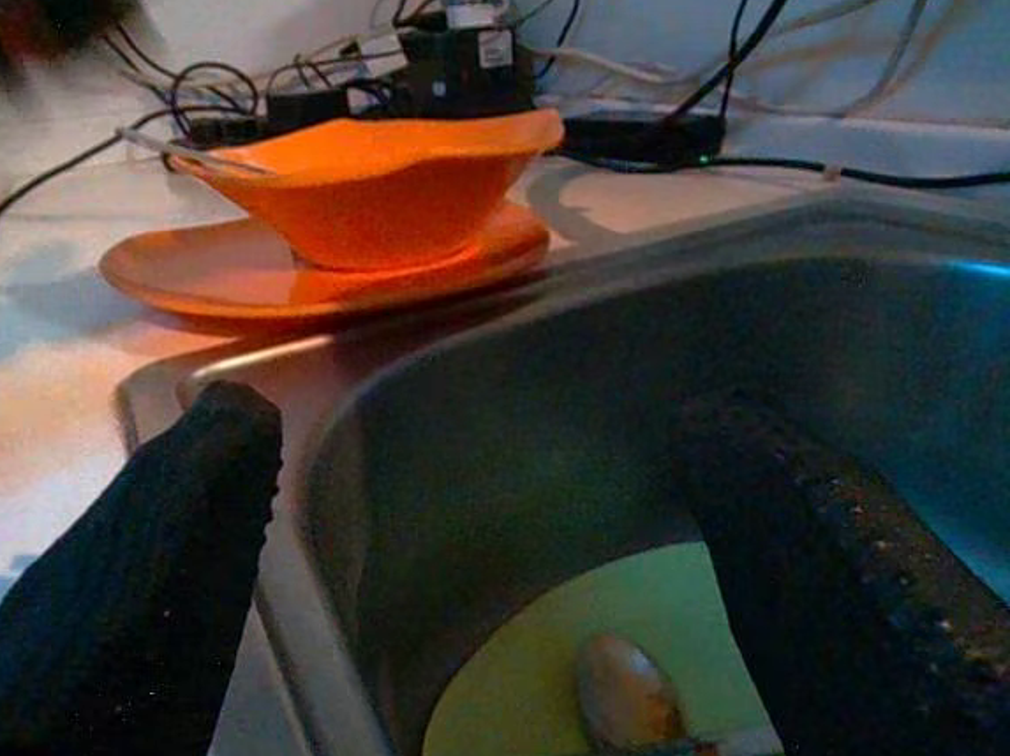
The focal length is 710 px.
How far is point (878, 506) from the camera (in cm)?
6.7
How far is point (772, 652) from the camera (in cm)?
7.6
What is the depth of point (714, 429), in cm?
8.8
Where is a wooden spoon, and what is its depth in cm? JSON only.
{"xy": [633, 689], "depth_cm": 30.4}
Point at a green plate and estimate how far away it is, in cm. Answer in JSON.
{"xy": [534, 689], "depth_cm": 31.7}
